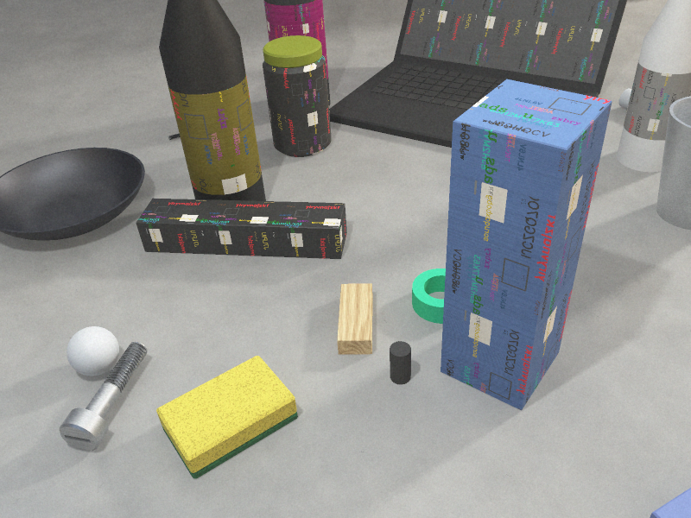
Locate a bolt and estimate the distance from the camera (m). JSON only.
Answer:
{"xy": [91, 420], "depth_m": 0.455}

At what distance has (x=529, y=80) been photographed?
91.1cm

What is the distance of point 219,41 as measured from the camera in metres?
0.577

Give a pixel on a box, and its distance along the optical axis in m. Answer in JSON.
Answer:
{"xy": [516, 232], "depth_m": 0.388}

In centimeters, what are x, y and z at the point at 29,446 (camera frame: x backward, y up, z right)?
(-47.3, -13.9, -23.4)

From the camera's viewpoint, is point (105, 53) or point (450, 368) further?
point (105, 53)

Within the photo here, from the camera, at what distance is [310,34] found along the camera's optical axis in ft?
2.712

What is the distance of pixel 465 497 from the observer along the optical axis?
0.420 meters

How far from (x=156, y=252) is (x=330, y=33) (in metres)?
0.663

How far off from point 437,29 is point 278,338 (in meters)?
0.626

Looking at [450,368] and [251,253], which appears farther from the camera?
[251,253]

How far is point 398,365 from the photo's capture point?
19.14 inches

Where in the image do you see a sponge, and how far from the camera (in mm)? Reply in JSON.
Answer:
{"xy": [227, 415], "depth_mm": 454}

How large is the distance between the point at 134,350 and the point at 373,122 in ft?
1.505

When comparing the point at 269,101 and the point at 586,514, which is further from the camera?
the point at 269,101

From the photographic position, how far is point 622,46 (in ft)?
3.367

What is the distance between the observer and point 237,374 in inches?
19.09

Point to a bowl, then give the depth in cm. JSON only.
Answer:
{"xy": [68, 192], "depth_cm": 75.3}

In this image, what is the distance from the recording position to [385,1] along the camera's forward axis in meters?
1.289

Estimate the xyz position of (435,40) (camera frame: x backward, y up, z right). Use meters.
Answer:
(-0.972, 0.333, 0.137)

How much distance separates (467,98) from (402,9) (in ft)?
1.509
